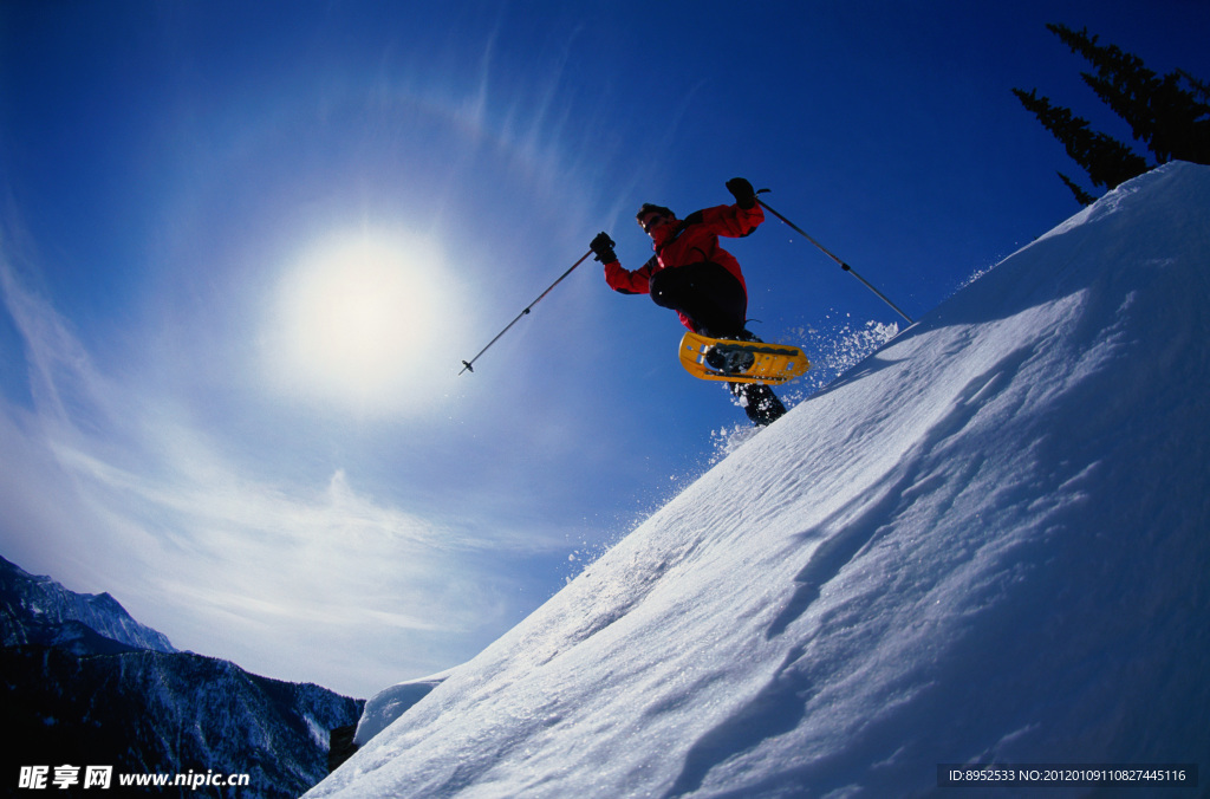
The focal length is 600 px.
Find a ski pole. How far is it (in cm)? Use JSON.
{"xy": [834, 258], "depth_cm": 314.7}
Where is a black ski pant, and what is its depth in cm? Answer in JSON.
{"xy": [716, 320], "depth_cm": 265.6}
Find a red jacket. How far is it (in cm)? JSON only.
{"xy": [690, 247], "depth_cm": 273.0}
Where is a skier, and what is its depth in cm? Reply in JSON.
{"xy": [700, 278], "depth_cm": 262.3}
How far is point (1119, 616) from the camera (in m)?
0.928
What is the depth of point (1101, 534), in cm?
97.4
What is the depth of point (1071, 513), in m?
0.994
